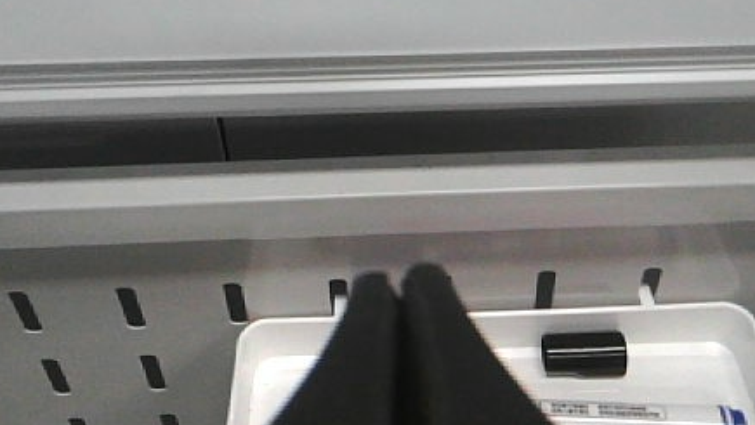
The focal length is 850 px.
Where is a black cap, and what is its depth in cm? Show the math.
Pixel: (585, 354)
Edges: (542, 357), (627, 353)
Apparent span = sqrt((627 - 542)^2 + (357 - 353)^2) = 85 px
Physical span: about 3.2 cm
Depth = focal length * physical span / apparent span = 850 * 3.2 / 85 = 32.0 cm
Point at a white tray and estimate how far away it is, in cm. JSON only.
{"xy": [748, 337], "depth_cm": 32.3}
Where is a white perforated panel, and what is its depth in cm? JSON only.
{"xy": [89, 380], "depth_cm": 35.5}
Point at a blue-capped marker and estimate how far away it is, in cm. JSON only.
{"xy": [653, 418], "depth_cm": 30.5}
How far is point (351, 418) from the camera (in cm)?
7.7
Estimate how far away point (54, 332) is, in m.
0.34
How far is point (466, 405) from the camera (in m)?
0.08
